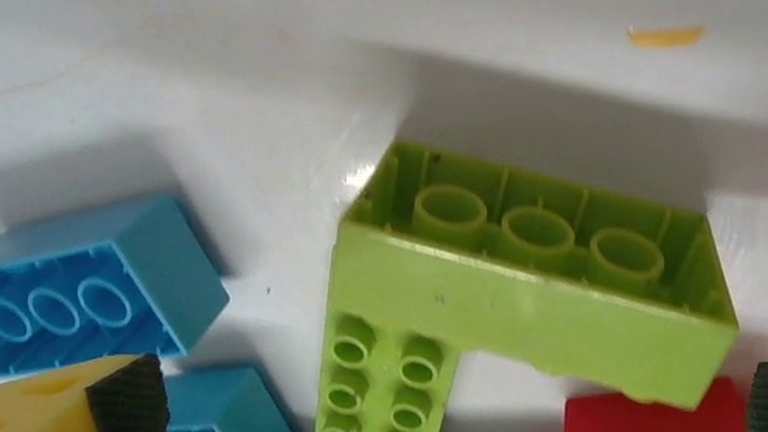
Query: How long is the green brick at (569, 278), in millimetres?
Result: around 63 millimetres
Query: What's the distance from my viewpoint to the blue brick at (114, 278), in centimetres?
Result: Around 13.0 centimetres.
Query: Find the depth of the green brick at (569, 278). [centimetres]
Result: Around 9.5 centimetres.
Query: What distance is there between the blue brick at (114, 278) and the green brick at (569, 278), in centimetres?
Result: About 9.7 centimetres apart.
